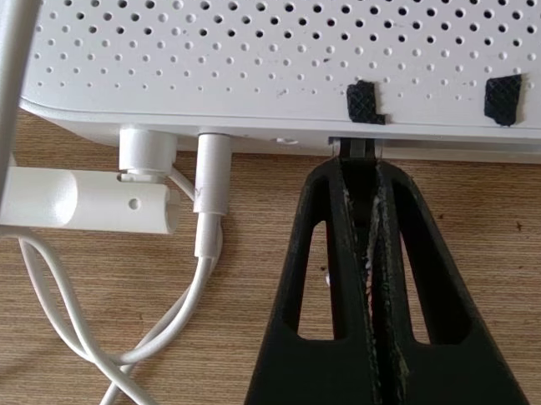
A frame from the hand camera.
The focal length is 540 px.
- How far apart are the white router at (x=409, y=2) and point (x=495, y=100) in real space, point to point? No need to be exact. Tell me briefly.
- They're about 0.03 metres apart.
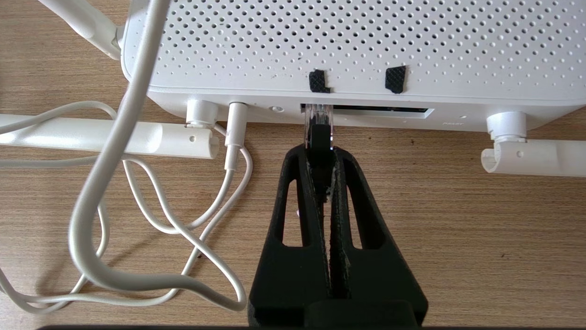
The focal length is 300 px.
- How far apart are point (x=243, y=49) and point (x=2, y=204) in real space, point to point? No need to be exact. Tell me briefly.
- They're about 0.16 metres apart.
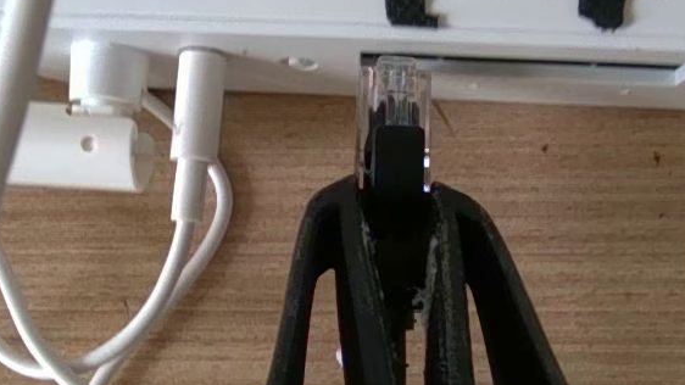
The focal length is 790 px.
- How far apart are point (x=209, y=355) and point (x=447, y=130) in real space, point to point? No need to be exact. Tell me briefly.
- They're about 0.06 metres apart.
